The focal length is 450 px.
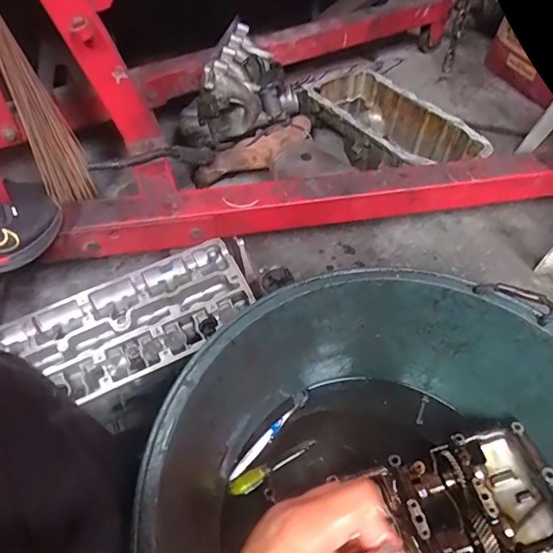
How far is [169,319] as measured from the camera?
2.401 ft

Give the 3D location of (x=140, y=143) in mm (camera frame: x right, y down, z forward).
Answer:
(-283, -278, 941)

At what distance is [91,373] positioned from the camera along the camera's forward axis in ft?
2.305

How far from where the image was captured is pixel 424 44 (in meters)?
1.584

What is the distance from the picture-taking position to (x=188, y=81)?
118.7 cm

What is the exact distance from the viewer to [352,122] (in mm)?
1085

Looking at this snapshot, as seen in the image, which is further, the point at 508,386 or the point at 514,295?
the point at 508,386

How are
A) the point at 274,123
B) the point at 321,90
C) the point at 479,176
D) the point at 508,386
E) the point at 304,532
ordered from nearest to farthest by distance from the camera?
the point at 304,532 → the point at 508,386 → the point at 479,176 → the point at 274,123 → the point at 321,90

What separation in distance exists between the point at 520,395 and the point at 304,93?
2.842 feet

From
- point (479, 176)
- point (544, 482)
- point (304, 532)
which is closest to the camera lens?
point (304, 532)

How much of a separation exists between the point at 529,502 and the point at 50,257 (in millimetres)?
880

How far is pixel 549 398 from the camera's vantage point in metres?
0.629

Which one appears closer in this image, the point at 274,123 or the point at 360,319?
the point at 360,319

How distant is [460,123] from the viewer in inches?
42.78

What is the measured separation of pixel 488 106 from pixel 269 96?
0.810 meters

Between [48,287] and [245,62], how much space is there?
701 millimetres

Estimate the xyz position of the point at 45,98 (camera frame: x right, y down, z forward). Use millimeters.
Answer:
(-506, -390, 987)

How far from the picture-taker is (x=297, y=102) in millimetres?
1150

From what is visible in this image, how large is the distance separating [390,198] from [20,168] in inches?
35.24

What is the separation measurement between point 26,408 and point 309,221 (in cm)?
65.7

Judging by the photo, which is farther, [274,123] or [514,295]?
[274,123]

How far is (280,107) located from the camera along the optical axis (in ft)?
3.611

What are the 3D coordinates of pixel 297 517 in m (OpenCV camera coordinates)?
(0.012, 0.131, 0.246)
